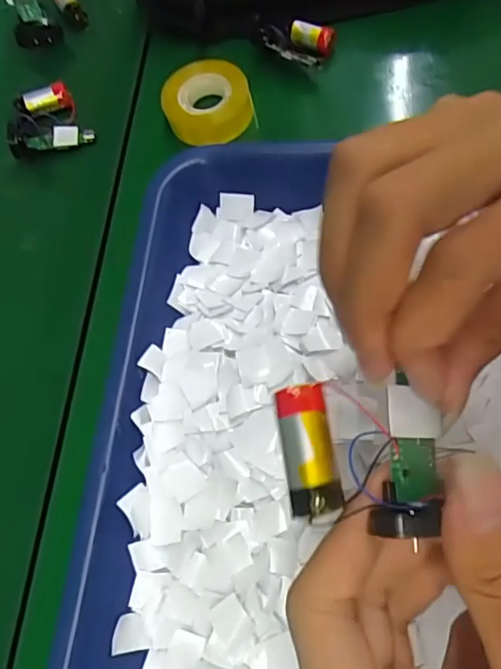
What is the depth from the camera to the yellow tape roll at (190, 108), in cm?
35.0
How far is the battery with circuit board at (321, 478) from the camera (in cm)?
14.9
